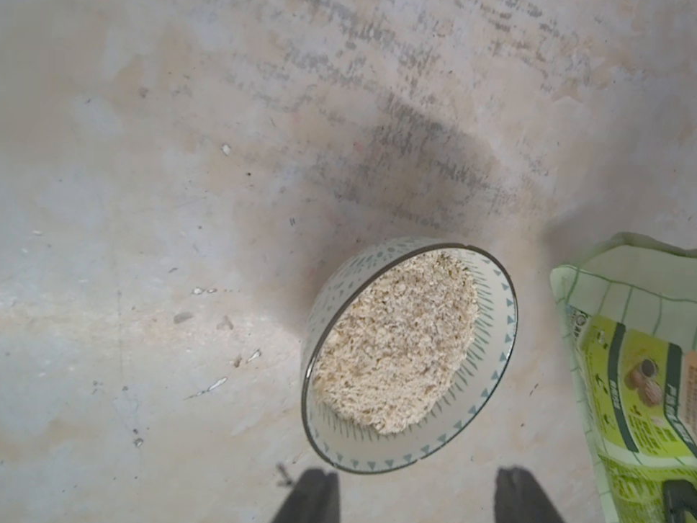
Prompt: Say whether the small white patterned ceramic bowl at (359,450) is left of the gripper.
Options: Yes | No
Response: Yes

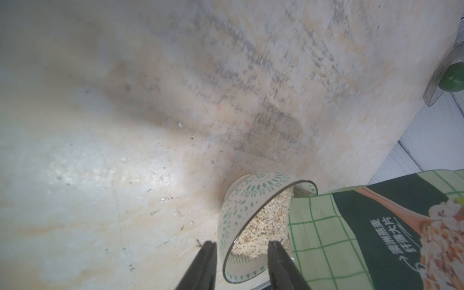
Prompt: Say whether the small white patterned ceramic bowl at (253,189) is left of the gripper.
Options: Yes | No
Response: No

